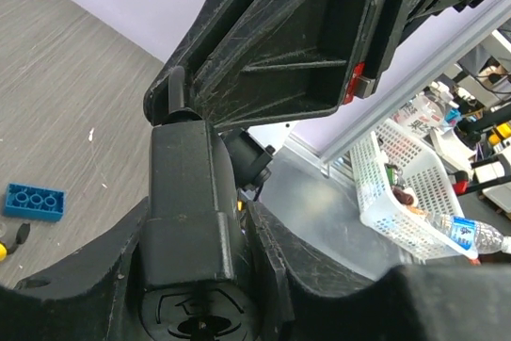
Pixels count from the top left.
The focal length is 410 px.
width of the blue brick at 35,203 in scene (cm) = 3.7
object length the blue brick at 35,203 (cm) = 6.5
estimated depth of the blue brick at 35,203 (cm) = 46.4
